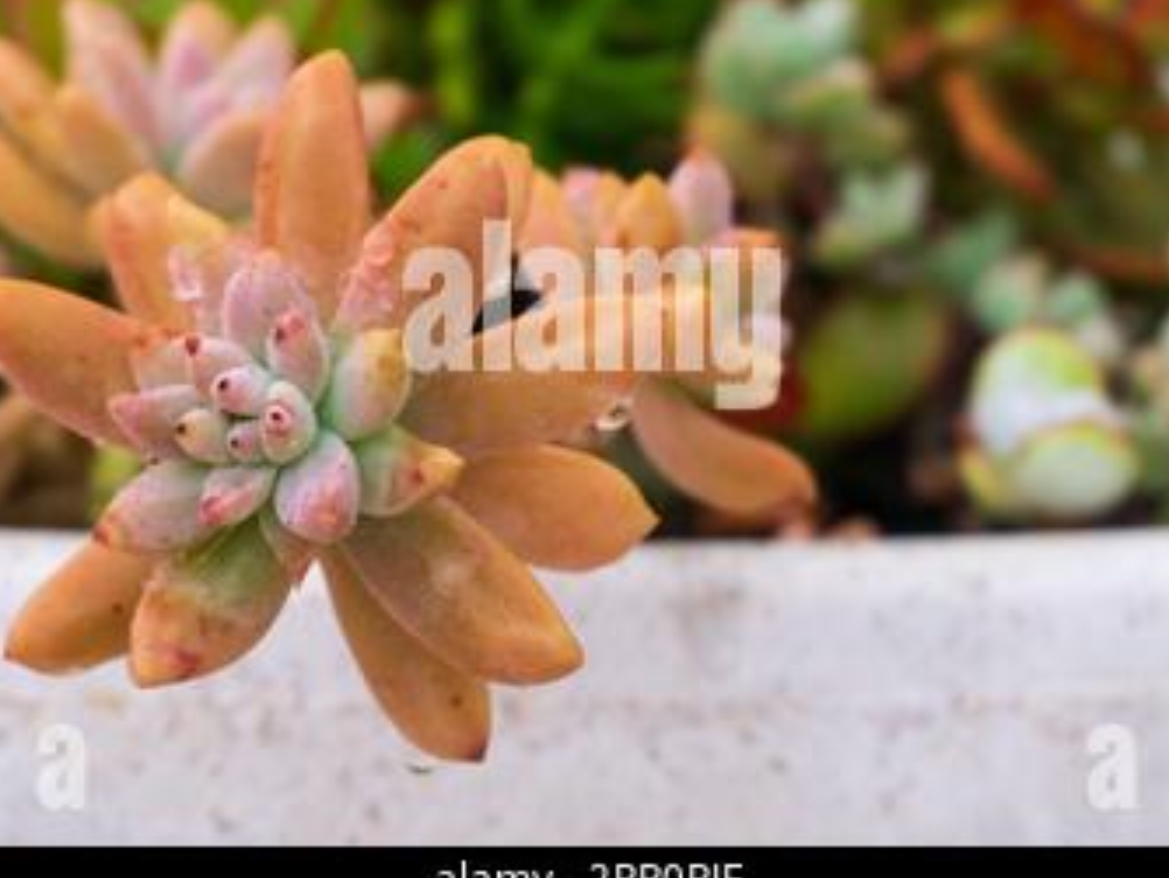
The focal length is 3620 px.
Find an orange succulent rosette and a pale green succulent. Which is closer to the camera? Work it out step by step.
Orange succulent rosette: pixel (309, 432), depth ≈ 43.9 cm
Pale green succulent: pixel (796, 99), depth ≈ 60.8 cm
Compare the depths: 43.9 < 60.8
Answer: orange succulent rosette
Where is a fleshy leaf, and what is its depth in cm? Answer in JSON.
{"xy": [316, 176], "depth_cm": 45.3}
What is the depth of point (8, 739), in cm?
50.6
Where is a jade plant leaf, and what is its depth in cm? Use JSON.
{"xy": [869, 362], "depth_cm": 60.6}
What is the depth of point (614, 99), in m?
0.642
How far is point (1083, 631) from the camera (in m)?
0.513
